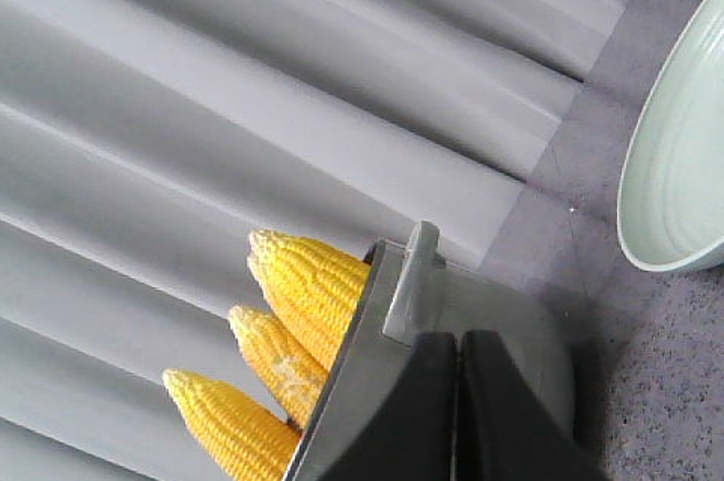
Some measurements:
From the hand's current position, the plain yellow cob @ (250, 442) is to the left.
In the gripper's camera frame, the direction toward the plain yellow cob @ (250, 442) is down.
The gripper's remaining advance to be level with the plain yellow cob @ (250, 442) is 0.292 m.
